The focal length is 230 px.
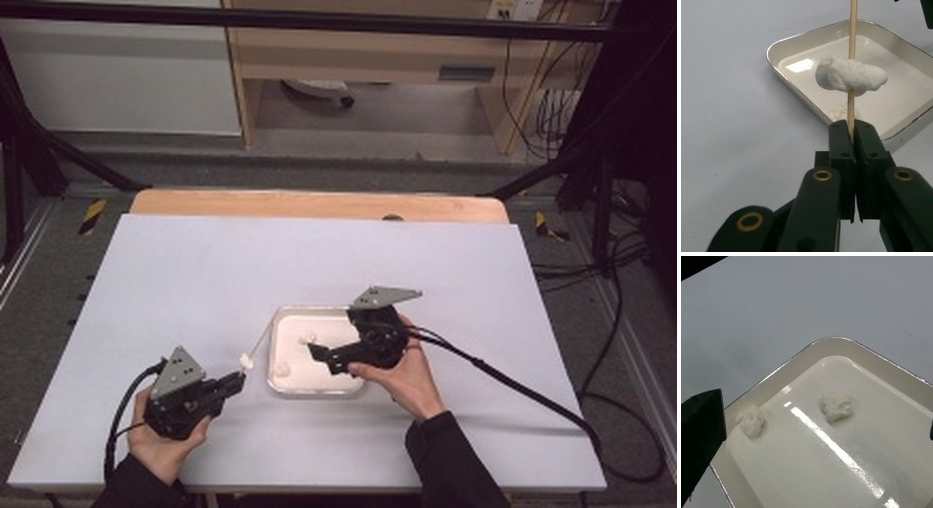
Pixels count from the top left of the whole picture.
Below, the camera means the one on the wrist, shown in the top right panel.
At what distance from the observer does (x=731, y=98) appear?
0.676 feet

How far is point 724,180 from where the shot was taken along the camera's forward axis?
0.513ft

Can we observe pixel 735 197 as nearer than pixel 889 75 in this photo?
Yes

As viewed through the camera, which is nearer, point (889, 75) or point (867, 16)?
point (889, 75)

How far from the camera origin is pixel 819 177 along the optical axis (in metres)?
0.07

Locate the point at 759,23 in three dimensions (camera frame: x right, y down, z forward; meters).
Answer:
(-0.060, -0.129, 0.293)

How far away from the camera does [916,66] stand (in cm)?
24.5

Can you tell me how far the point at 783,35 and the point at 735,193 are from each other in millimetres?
200

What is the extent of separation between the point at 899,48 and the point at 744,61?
17.3 centimetres

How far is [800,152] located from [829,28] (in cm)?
16.3

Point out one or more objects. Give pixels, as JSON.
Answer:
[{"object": "thin wooden skewer", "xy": [852, 58]}]

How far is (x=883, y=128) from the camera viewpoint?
18.8cm

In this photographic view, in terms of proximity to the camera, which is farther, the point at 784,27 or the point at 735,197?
the point at 784,27

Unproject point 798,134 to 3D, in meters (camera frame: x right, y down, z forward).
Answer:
(-0.007, 0.007, 0.183)

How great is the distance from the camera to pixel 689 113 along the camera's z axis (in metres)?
0.19

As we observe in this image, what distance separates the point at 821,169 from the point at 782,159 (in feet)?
0.32

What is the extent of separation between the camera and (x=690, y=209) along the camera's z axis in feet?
0.47

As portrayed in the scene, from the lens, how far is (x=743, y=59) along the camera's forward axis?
0.24 metres
